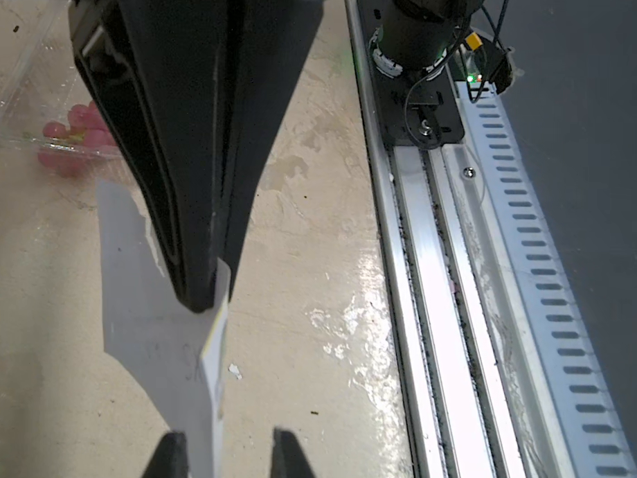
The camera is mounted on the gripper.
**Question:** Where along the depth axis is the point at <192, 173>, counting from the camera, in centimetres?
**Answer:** 10.4 centimeters

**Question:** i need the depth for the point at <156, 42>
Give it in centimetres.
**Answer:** 8.7 centimeters

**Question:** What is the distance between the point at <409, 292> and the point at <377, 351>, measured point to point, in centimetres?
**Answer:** 5.0 centimeters

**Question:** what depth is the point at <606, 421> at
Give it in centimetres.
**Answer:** 34.0 centimeters

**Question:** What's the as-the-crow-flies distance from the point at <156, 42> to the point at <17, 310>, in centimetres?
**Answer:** 28.9 centimeters

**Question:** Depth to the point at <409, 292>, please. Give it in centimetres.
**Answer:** 35.8 centimeters

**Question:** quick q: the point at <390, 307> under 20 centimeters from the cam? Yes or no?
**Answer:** no

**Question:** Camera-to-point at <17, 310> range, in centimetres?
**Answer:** 29.8 centimeters

